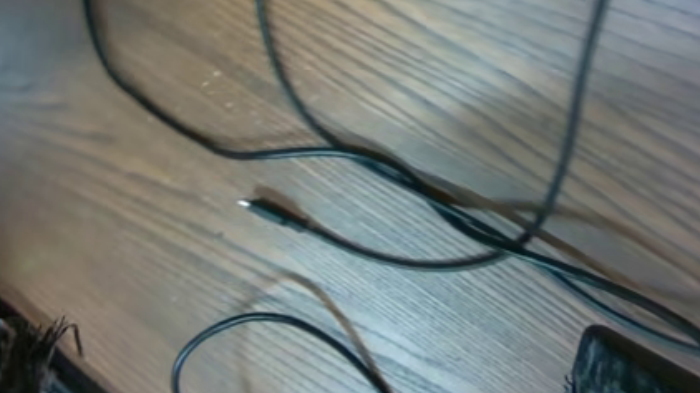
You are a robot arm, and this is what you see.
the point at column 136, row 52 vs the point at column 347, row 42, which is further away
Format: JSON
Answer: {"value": "point at column 136, row 52"}
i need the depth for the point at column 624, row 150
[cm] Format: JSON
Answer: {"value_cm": 24.2}
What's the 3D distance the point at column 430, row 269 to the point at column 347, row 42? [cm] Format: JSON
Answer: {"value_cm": 12.7}
